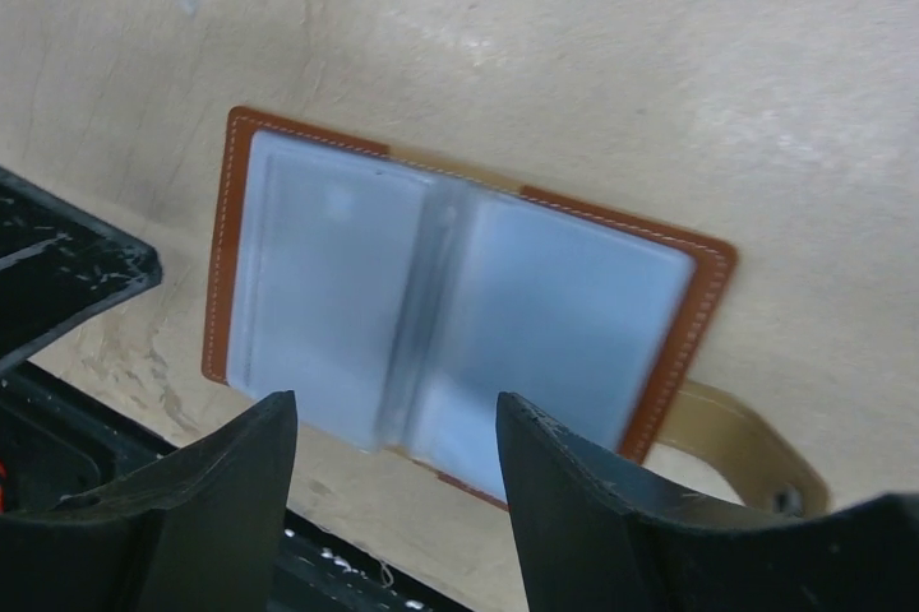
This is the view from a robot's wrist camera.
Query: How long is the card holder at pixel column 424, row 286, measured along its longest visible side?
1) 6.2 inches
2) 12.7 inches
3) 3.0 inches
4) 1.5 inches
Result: 1
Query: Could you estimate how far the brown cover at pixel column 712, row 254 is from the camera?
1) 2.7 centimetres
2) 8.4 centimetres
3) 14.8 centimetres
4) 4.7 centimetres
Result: 3
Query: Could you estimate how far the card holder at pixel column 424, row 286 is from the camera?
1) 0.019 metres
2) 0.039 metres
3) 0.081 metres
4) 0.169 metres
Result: 4
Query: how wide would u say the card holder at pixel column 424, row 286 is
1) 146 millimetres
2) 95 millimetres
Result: 2
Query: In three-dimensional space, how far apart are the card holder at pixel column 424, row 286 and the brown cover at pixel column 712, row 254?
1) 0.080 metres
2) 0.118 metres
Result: 1
